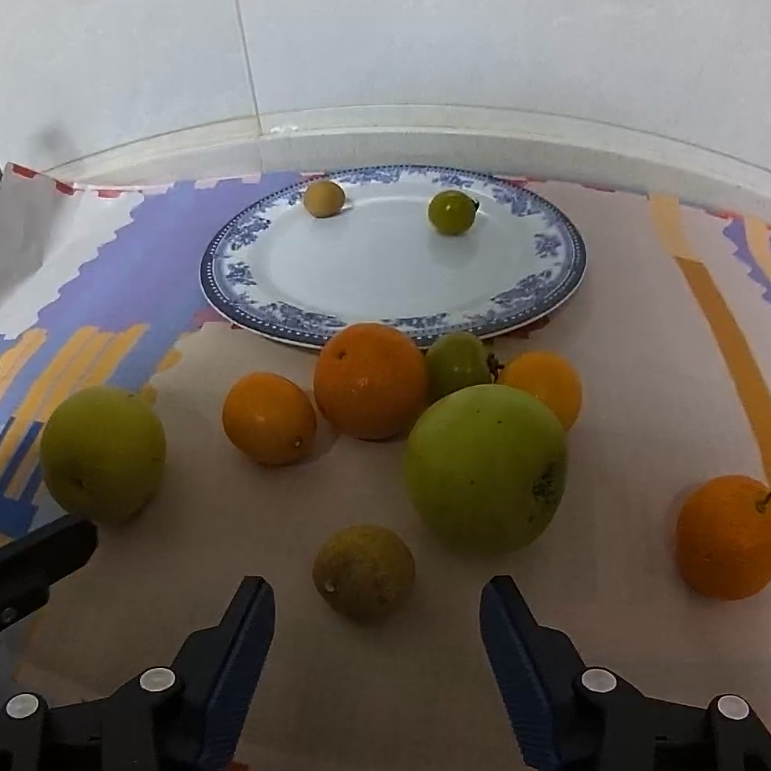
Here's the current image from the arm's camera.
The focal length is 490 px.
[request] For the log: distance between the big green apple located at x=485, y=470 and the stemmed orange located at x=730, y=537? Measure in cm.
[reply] ~8.0 centimeters.
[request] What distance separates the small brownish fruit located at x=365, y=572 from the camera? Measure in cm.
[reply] ~12.5 centimeters.
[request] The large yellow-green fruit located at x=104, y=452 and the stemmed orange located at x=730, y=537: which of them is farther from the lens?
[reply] The large yellow-green fruit.
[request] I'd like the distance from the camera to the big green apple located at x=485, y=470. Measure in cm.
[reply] ~12.1 centimeters.
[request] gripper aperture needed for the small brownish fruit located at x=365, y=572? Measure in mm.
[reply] ~28 millimeters.
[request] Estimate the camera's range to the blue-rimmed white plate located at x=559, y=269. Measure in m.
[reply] ~0.223 meters.
